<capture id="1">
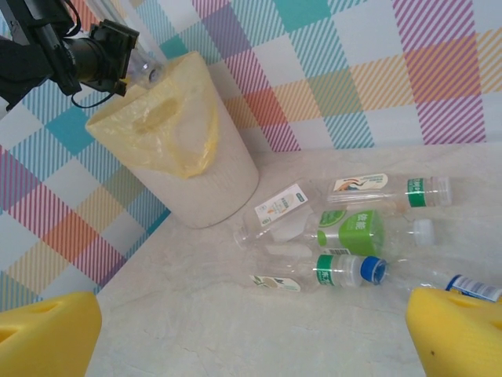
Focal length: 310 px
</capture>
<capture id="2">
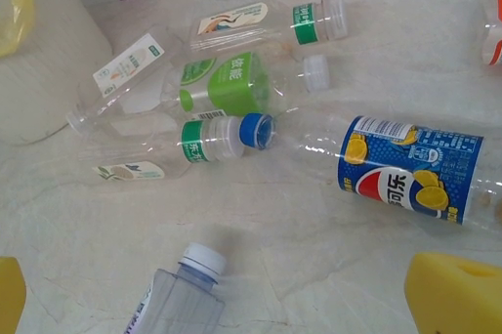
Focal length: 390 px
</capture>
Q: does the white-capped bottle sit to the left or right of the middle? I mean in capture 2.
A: Left.
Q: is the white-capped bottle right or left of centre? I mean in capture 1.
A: Right.
